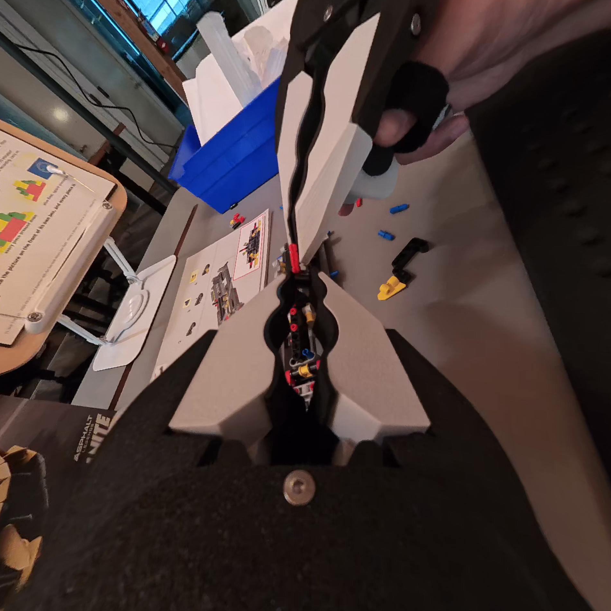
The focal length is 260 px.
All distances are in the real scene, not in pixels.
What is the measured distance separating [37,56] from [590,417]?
5624 mm

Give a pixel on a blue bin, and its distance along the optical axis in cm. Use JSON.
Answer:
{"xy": [235, 164], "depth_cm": 41.2}

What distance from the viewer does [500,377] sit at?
154 millimetres

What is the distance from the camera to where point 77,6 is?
3.811 meters

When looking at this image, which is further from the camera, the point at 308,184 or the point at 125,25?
the point at 125,25

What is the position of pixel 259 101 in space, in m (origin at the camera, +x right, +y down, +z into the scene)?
(-0.061, -0.269, 0.343)

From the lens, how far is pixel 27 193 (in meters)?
0.359

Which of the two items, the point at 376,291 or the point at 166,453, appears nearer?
the point at 166,453

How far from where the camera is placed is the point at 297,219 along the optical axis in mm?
129

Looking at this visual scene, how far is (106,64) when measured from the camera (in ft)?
13.067

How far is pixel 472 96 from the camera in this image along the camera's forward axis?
0.163 metres

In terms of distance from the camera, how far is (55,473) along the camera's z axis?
0.277m

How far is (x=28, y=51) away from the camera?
3.211m

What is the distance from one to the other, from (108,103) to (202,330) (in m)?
5.450

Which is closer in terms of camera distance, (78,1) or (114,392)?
(114,392)

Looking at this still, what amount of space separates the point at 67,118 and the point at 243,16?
13.183 ft

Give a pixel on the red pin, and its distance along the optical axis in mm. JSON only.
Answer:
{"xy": [294, 256], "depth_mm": 138}

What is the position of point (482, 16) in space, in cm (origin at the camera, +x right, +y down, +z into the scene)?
(7.6, -12.5, 11.3)

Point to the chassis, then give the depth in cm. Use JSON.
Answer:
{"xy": [300, 349], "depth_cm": 19.6}

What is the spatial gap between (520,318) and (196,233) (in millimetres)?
517
